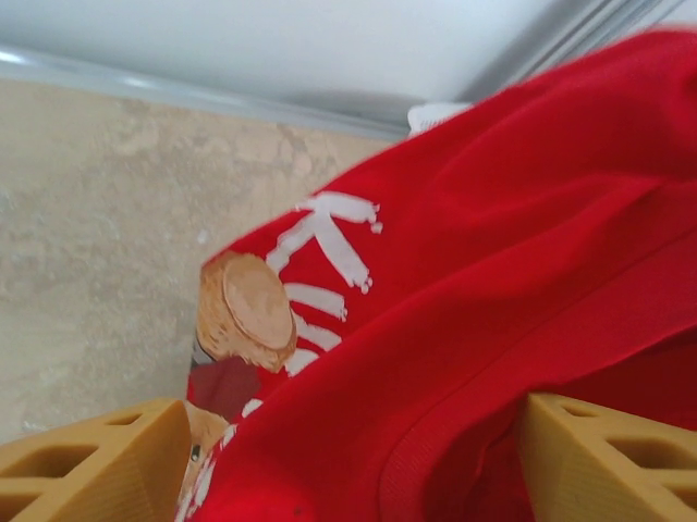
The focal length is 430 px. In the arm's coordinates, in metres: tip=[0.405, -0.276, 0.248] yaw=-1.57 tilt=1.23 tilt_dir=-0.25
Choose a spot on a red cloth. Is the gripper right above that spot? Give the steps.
Red cloth: pixel (530, 260)
Going straight down, the gripper lands: below the picture
Error right in the picture ≈ 0.022 m
Error up in the picture ≈ 0.027 m
Picture right, in the arm's axes = (cos(yaw), sin(yaw)) = (cos(-1.57), sin(-1.57)) = (0.001, -1.000)
Picture up, in the arm's axes = (-sin(yaw), cos(yaw)) = (1.000, 0.001)
Move = error right × picture right + error up × picture up = 0.022 × (0.001, -1.000) + 0.027 × (1.000, 0.001) = (0.027, -0.022) m
New position = tip + move = (0.405, -0.276) + (0.027, -0.022) = (0.432, -0.298) m
Length of the move = √(0.027² + (-0.022)²) = 0.035 m
Lined up (within 0.02 m)? 0.035 ≥ 0.02, so no
